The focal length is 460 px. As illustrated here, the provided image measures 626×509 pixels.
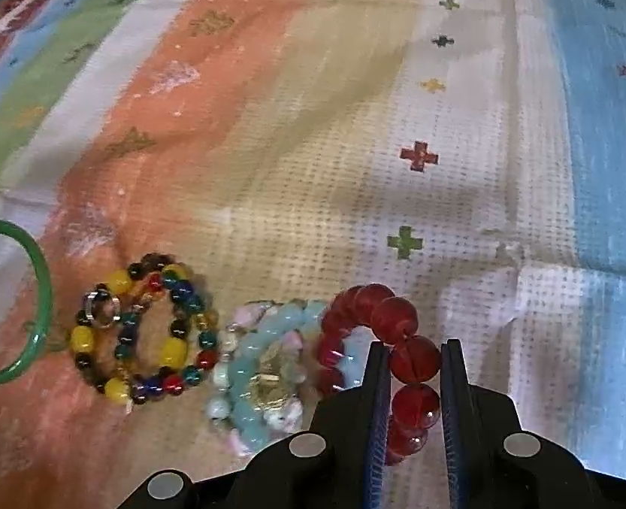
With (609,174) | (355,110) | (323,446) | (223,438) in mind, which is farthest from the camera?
(355,110)

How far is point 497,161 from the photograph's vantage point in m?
0.229

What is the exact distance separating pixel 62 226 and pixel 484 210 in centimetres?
25.2

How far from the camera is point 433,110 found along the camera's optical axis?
25.6cm

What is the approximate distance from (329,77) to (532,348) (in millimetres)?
209

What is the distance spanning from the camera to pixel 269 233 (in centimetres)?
23.2

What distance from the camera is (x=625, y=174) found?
214 mm

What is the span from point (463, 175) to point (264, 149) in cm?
11.3

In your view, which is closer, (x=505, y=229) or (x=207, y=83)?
(x=505, y=229)

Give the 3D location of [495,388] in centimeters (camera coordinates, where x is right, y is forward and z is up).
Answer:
(7.3, 17.3, -5.6)

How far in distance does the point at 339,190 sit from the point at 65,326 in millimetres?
171

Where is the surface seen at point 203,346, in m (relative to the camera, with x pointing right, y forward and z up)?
(-0.052, 0.208, -0.042)

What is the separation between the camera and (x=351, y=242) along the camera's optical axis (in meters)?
0.220

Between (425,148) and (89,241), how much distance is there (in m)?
0.203

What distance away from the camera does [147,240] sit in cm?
24.9

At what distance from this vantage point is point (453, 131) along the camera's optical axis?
9.63 inches

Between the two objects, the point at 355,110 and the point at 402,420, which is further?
the point at 355,110

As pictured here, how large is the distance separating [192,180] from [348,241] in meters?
0.104

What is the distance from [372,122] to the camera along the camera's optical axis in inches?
10.13

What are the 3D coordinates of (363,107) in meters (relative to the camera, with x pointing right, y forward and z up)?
(0.028, 0.266, 0.088)

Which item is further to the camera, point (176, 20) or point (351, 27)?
point (176, 20)

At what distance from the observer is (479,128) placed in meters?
0.243

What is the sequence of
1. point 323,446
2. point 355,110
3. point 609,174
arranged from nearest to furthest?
point 323,446
point 609,174
point 355,110
